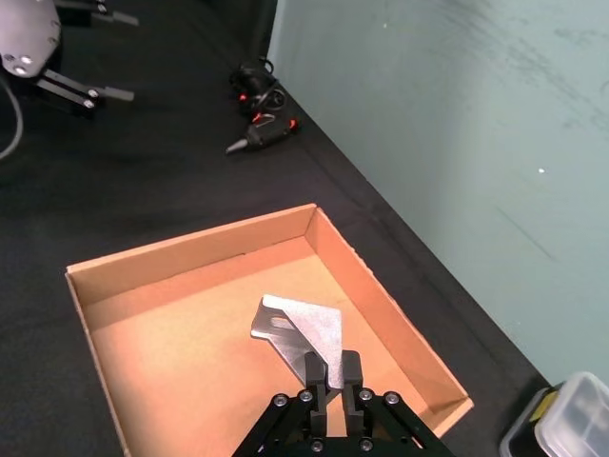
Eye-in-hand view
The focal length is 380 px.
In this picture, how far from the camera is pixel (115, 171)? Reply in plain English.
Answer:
About 0.349 meters.
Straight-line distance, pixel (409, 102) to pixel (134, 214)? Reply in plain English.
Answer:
The distance is about 0.569 meters.
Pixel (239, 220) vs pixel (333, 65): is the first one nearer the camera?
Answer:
yes
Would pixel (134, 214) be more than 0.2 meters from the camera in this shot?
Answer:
yes
